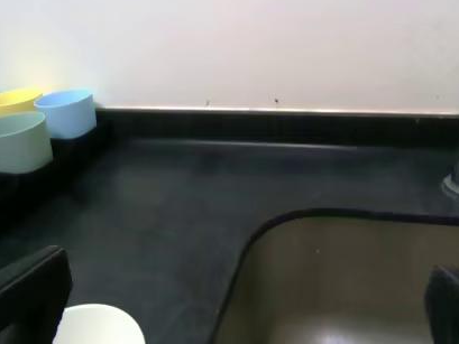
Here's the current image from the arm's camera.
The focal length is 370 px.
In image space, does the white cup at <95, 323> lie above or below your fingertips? Below.
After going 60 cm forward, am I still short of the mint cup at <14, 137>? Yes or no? No.
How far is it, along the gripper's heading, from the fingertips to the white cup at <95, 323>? 9.8 cm.
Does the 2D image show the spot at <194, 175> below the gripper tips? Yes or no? No.
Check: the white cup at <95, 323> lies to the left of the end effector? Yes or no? Yes.
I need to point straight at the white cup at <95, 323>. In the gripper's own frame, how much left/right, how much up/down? Left by 11.0 cm, then down by 15.9 cm.
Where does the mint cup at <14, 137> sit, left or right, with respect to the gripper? Left.
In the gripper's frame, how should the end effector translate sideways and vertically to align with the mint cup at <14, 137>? Left by 26.2 cm, then down by 10.5 cm.
